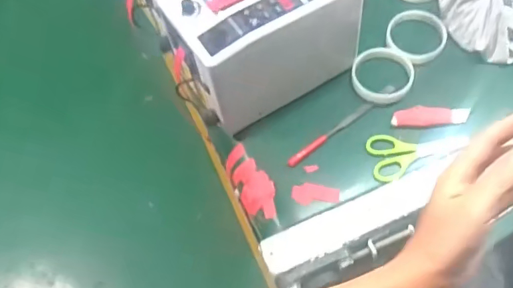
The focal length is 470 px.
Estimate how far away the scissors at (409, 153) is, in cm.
60.2
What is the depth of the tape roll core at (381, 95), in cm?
64.1
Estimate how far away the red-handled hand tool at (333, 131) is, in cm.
62.4
